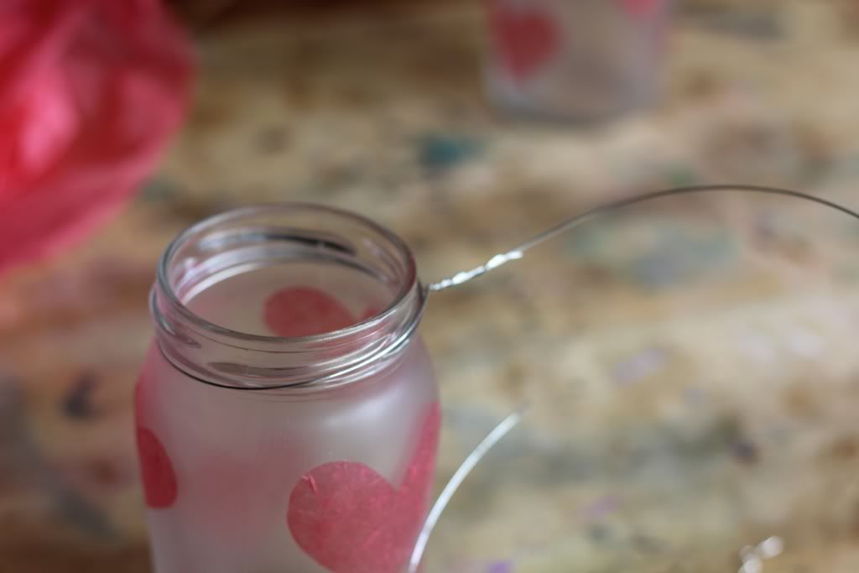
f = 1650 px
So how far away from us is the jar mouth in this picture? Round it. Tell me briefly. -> Roughly 41 cm.
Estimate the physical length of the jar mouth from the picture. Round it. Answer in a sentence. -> My estimate is 6 cm.
